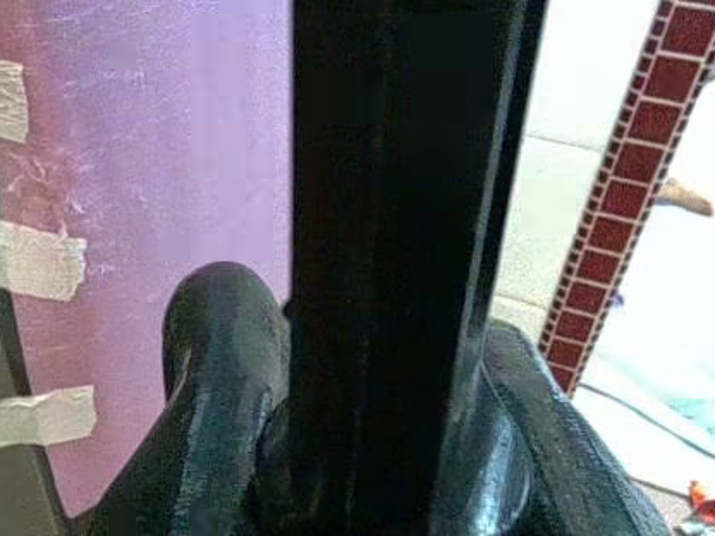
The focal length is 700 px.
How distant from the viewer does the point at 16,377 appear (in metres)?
0.362

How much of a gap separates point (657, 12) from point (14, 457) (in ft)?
2.482

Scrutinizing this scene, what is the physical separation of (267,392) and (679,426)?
1.318m

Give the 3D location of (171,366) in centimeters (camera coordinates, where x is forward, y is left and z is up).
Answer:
(9.3, 2.5, -1.3)

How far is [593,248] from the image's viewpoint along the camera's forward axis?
94.5cm

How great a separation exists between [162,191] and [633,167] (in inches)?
26.29

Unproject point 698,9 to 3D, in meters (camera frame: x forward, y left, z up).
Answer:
(0.771, -0.351, 0.266)

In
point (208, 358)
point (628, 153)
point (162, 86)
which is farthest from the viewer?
point (628, 153)

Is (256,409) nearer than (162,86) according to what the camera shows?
Yes

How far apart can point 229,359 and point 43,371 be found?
0.320 metres

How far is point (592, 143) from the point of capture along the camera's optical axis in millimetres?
883

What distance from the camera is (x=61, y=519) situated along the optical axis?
1.462ft

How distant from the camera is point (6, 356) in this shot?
1.180 feet

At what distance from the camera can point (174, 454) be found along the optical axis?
60 millimetres

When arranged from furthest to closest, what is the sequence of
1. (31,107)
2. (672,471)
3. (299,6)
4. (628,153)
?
(672,471) > (628,153) > (31,107) > (299,6)

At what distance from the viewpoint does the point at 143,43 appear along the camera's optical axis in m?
0.331

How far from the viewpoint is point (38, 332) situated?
342mm

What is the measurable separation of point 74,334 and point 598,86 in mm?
699

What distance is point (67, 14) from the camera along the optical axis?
282 millimetres

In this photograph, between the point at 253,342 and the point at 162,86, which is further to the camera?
the point at 162,86

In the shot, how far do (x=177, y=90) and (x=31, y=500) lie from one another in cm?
28.4

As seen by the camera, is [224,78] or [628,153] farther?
[628,153]

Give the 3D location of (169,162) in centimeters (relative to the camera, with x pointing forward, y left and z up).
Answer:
(37.7, 10.2, 5.7)
